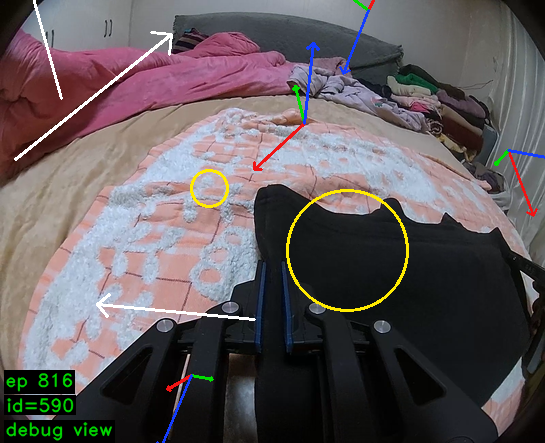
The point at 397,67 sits one hundred thirty-two centimetres from the camera.
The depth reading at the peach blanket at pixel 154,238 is sixteen centimetres.
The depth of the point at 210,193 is twenty centimetres.
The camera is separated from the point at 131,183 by twenty-one centimetres.
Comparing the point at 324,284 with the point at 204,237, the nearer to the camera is the point at 324,284.
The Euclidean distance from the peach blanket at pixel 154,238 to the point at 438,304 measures twenty-six centimetres.
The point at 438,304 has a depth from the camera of thirteen centimetres.
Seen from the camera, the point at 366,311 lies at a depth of twelve centimetres.
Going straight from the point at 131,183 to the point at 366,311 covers twenty-seven centimetres.
